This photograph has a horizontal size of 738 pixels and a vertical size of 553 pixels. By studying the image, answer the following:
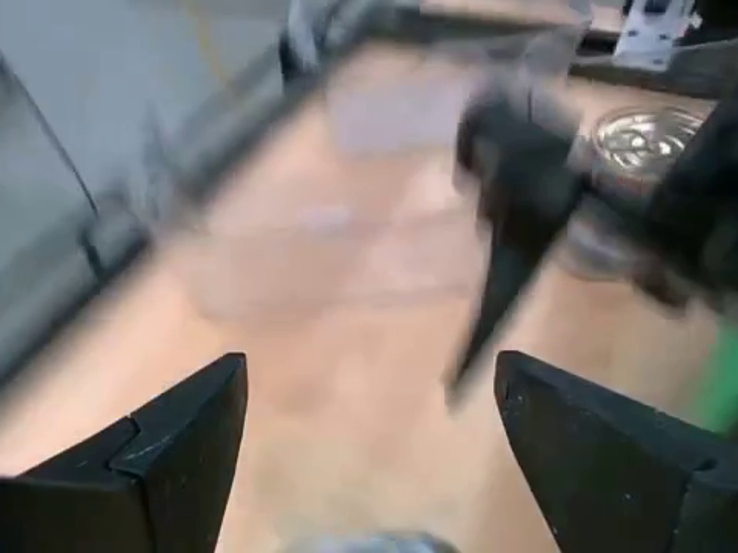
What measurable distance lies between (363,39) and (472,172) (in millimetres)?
479

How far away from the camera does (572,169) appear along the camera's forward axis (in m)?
0.165

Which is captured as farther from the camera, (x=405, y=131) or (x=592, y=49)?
(x=592, y=49)

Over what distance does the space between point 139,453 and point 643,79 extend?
606 mm

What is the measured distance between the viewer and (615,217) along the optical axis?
6.81 inches

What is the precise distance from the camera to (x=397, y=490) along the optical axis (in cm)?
28.2

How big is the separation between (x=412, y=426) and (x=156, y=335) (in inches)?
7.71

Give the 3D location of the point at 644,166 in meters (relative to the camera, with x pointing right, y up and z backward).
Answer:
(0.172, 0.069, -0.327)

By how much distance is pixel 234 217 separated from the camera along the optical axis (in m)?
0.437

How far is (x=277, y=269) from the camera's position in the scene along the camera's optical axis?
0.395 m

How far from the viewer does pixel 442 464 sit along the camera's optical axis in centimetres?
29.2

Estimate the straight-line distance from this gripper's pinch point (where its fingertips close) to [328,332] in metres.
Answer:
0.247

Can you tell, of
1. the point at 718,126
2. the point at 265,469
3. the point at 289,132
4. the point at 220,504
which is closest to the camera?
the point at 220,504

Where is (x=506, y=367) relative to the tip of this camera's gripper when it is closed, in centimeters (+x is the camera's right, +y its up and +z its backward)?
(2.7, 0.2, 0.7)

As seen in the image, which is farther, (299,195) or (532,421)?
(299,195)

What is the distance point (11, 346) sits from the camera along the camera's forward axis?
33.2 centimetres

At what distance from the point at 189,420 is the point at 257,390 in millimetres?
265

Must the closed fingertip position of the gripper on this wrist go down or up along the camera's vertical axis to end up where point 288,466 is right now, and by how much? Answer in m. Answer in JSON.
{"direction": "down", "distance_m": 0.093}

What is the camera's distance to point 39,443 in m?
0.301

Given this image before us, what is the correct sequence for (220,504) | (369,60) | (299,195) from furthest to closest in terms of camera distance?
(369,60)
(299,195)
(220,504)

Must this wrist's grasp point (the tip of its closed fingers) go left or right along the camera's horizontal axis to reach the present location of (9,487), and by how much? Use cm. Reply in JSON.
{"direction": "left", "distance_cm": 2.8}

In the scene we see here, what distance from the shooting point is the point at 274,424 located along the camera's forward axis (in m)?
0.309

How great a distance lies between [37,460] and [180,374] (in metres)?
0.101

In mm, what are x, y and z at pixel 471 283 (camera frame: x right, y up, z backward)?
(75, -5, -381)

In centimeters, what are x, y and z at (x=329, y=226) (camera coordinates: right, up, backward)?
(-3.4, 4.2, -42.5)

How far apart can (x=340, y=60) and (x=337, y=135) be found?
15.9 centimetres

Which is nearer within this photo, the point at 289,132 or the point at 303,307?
the point at 303,307
